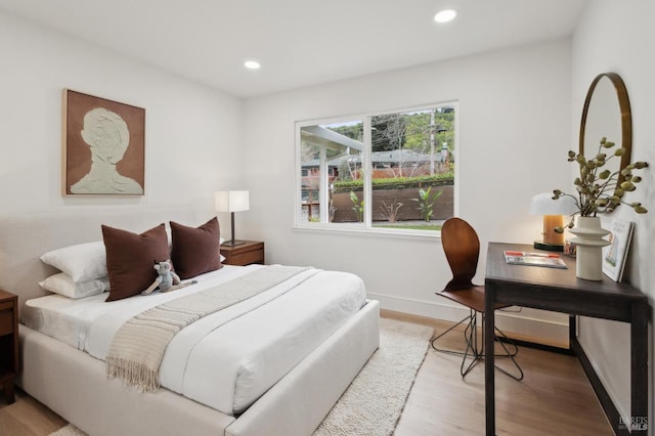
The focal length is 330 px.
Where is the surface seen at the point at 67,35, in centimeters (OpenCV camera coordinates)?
(-208, -146, 259)

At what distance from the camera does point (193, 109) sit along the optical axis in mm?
3682

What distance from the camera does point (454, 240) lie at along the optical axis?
2.71 meters

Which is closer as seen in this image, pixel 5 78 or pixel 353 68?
pixel 5 78

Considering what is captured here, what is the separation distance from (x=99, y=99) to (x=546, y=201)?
11.9 ft

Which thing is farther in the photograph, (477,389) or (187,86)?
(187,86)

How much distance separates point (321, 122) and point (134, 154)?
2006 mm

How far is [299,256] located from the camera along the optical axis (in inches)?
159

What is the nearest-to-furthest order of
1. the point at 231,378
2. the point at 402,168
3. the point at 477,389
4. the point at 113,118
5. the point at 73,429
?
1. the point at 231,378
2. the point at 73,429
3. the point at 477,389
4. the point at 113,118
5. the point at 402,168

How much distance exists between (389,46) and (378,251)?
2010 mm

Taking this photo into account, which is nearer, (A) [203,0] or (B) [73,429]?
(B) [73,429]

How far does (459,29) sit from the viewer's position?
2584mm

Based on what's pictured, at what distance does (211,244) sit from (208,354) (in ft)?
5.12

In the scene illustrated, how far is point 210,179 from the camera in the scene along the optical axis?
12.8ft

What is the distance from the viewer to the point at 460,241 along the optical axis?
8.93ft

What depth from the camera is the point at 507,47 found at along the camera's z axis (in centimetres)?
290

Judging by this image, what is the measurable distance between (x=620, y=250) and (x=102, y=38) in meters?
3.81

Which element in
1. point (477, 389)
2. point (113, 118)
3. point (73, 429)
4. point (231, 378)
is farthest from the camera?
point (113, 118)

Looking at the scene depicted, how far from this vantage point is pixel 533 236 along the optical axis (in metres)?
2.83

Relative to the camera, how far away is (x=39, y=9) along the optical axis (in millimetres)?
2264

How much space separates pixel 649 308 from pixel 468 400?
3.63ft

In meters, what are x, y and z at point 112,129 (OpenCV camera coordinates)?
(-1.90, -0.78, 2.87)

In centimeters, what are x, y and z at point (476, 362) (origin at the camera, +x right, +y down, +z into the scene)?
(111, 108, 243)
